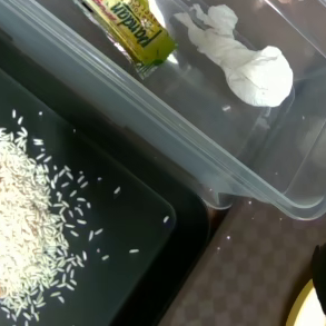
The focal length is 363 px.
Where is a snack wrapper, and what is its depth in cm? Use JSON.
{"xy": [104, 1], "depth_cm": 27.8}
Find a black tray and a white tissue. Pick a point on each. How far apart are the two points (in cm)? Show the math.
Black tray: pixel (120, 211), depth ≈ 28.0 cm
White tissue: pixel (244, 57), depth ≈ 28.2 cm
Offset across the image ≈ 15.4 cm
Depth offset = 28.2 - 28.0 = 0.2 cm
Total distance = sqrt(offset across the image^2 + depth offset^2) = sqrt(15.4^2 + 0.2^2) = 15.4 cm
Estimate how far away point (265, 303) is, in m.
0.306
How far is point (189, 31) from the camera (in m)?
0.294
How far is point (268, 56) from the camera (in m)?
0.270
